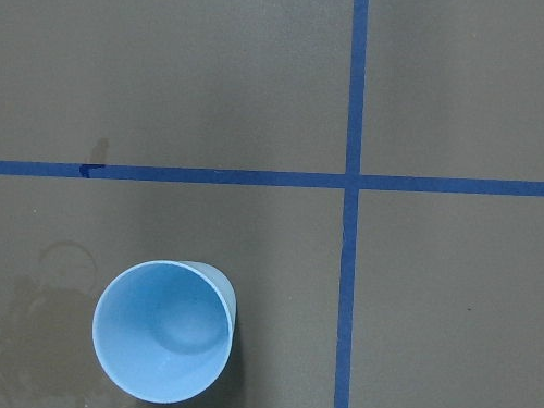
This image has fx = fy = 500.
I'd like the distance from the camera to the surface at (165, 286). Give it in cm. around 34.5 centimetres
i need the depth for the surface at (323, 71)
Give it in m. around 0.346 metres
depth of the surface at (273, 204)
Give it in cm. around 34.9 centimetres
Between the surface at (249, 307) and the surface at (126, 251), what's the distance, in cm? around 9.6 centimetres
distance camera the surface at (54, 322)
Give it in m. around 0.361 metres
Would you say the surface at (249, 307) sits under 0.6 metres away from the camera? yes
